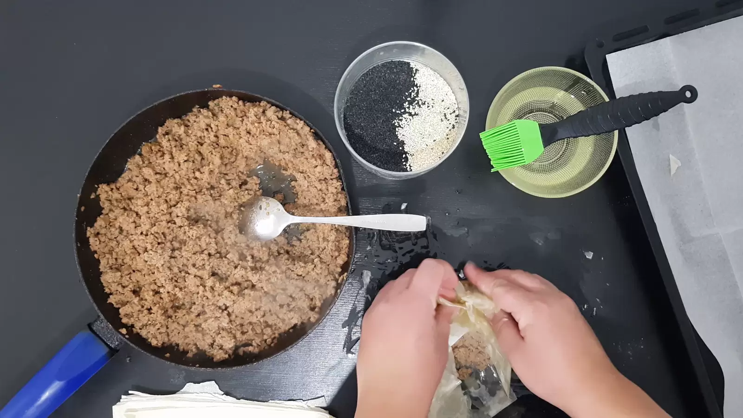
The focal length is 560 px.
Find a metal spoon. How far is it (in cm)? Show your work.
Location: (278, 218)
Edges: (242, 218), (425, 223)
Size in the image = sqrt((425 - 242)^2 + (223 - 218)^2) = 183 px
Physical size: about 17.2 cm
Depth = focal length * physical size / size in the image = 560 * 17.2 / 183 = 52.6 cm
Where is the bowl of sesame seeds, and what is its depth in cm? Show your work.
Location: (400, 109)
Edges: (382, 176), (421, 44)
Size in the image = sqrt((421 - 382)^2 + (176 - 44)^2) = 138 px
Physical size: about 13.7 cm
Depth = focal length * physical size / size in the image = 560 * 13.7 / 138 = 55.6 cm
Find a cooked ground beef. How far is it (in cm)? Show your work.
Location: (204, 240)
Edges: (146, 336), (299, 120)
Size in the image = sqrt((299 - 146)^2 + (336 - 120)^2) = 265 px
Physical size: about 25.2 cm
Depth = focal length * physical size / size in the image = 560 * 25.2 / 265 = 53.3 cm
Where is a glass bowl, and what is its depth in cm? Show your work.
Location: (408, 55)
Edges: (334, 108), (463, 80)
Size in the image = sqrt((463 - 334)^2 + (108 - 80)^2) = 132 px
Physical size: about 13.2 cm
Depth = focal length * physical size / size in the image = 560 * 13.2 / 132 = 56.0 cm
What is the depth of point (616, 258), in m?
0.566
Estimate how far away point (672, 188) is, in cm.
54.3
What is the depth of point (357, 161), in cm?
56.6
